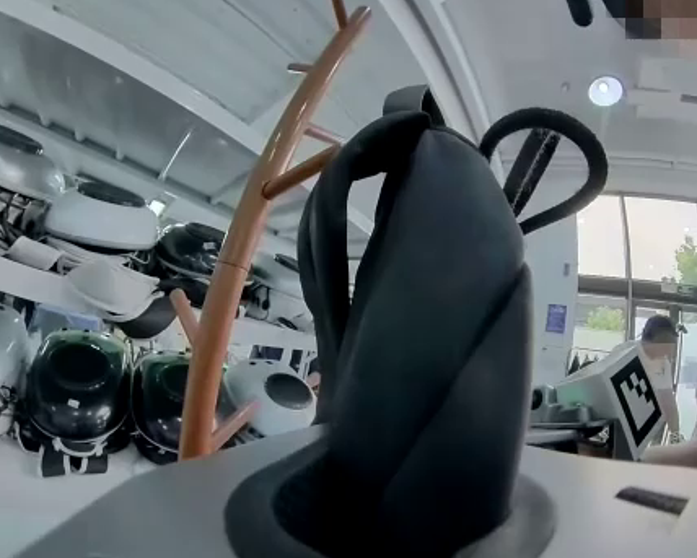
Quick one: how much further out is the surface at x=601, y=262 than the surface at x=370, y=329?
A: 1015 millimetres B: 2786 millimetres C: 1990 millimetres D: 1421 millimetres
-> B
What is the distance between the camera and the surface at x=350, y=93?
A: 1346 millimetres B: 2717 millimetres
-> A
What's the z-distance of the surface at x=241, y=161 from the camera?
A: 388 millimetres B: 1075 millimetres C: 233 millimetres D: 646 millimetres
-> D
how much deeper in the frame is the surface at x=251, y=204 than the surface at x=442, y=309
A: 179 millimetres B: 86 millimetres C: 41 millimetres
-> A
